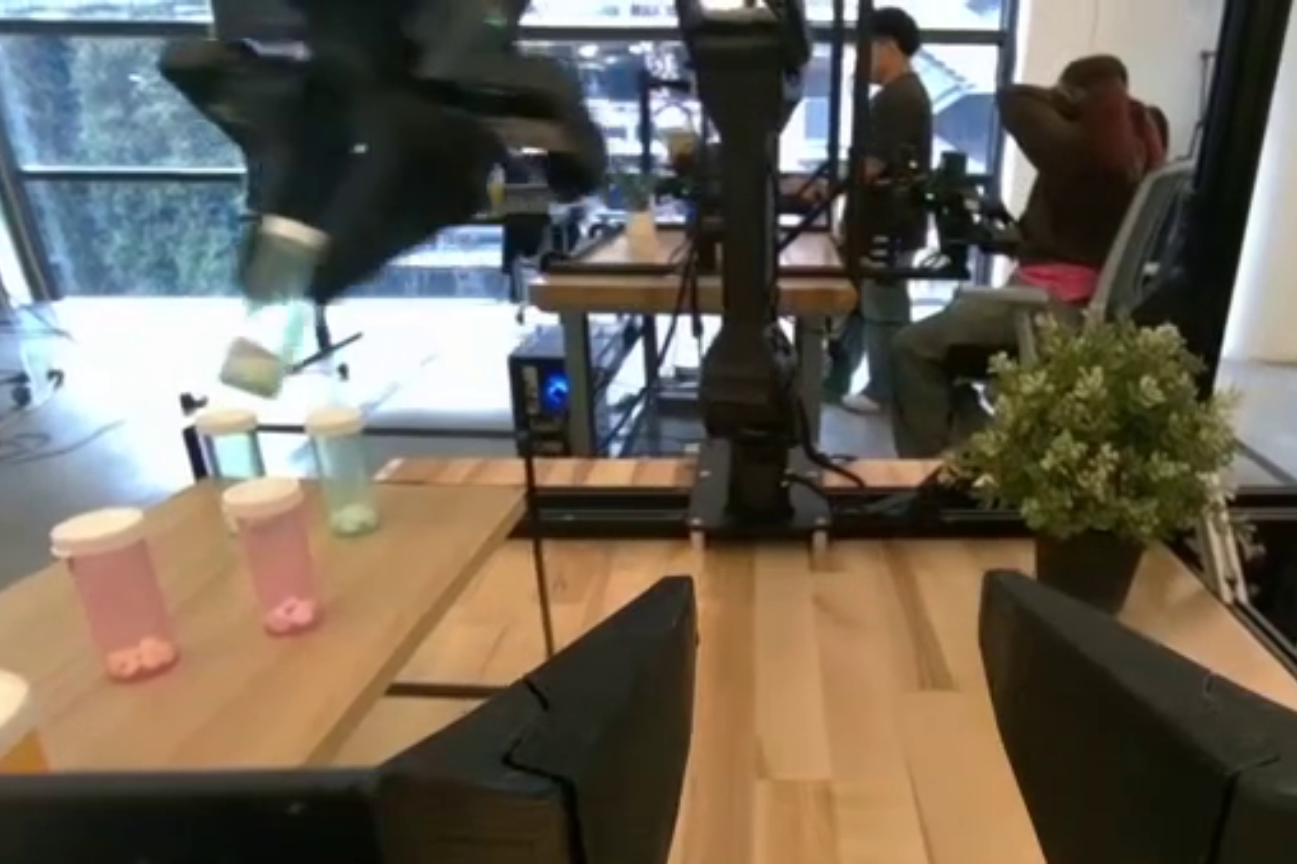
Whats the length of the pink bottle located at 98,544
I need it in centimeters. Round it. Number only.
6
